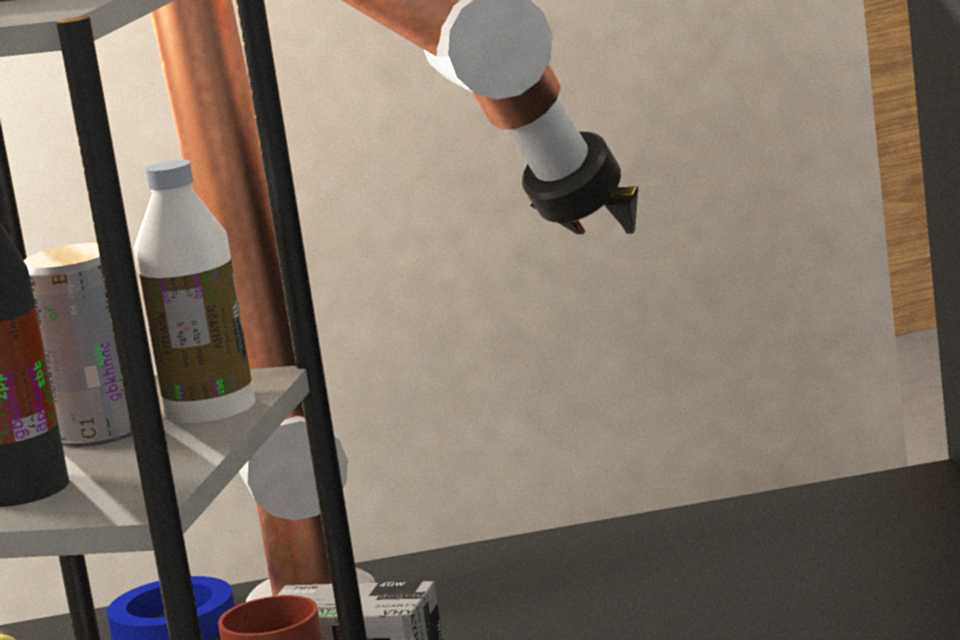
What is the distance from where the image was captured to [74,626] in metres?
1.790

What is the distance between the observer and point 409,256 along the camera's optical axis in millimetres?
2377

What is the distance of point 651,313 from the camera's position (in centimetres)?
242.3

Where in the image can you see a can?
(79, 345)

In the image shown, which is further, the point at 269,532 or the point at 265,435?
the point at 269,532

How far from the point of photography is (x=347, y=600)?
68.30 inches

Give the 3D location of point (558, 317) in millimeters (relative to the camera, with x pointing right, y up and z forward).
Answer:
(78, 2, 2412)

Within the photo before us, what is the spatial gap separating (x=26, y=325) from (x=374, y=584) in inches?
21.60

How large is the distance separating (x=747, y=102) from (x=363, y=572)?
2.095ft

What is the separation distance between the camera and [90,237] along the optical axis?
2332mm

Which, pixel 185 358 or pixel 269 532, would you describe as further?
pixel 269 532

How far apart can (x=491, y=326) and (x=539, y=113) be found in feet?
1.647

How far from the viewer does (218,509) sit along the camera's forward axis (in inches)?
95.13

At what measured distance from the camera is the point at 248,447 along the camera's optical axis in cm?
156.4

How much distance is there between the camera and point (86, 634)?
1.789m

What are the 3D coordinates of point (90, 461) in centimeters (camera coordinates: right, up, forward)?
(-24.9, -9.0, 155.1)

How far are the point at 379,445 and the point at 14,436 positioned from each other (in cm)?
96.6

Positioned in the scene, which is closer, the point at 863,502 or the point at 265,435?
the point at 265,435
